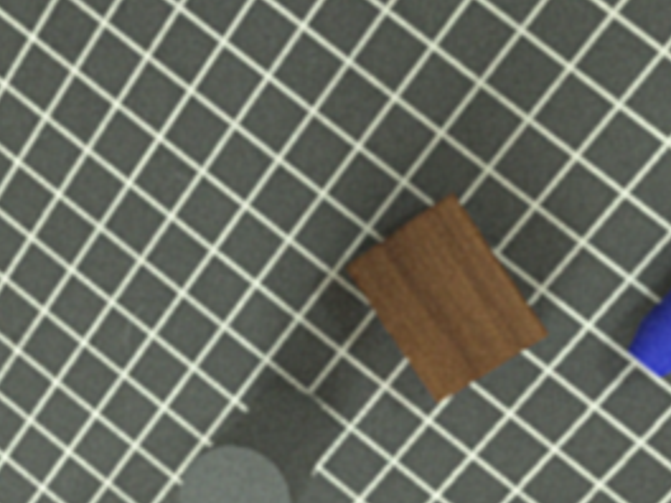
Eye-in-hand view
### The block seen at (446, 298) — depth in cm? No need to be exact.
~19 centimetres

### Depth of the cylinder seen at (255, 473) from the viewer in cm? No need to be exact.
~15 centimetres

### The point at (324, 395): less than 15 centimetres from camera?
no

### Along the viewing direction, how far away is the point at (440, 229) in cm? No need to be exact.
~19 centimetres

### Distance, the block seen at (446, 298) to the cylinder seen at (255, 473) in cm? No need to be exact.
~6 centimetres

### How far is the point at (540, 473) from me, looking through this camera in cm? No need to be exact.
~20 centimetres

